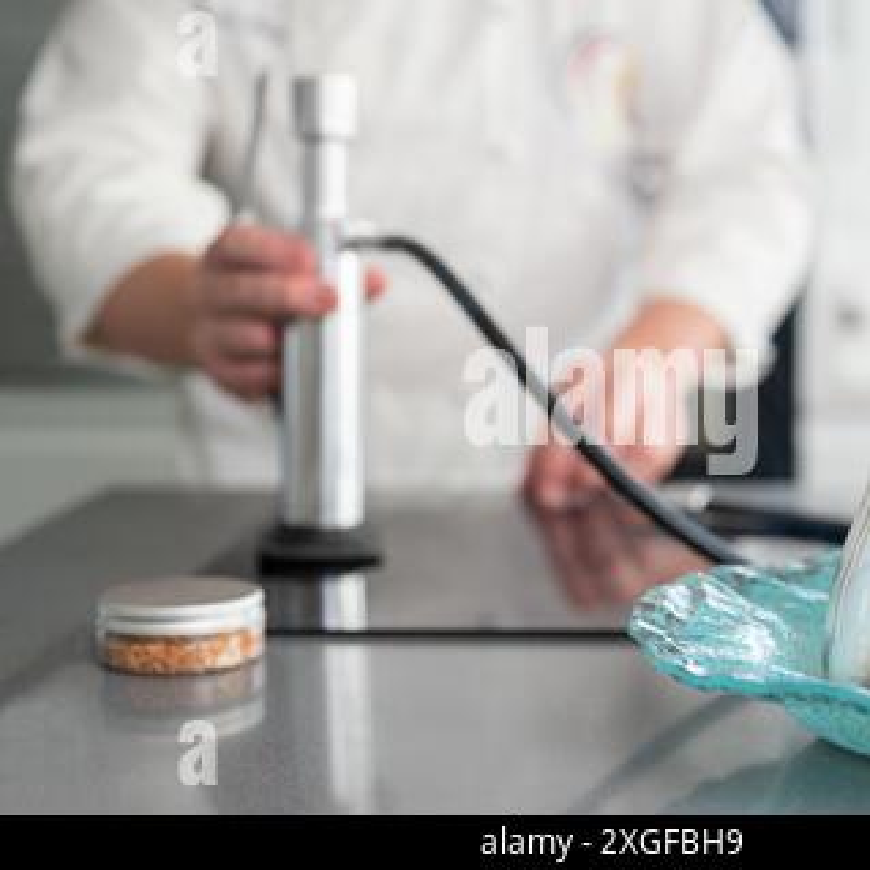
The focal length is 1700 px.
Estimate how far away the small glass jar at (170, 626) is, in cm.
50.5
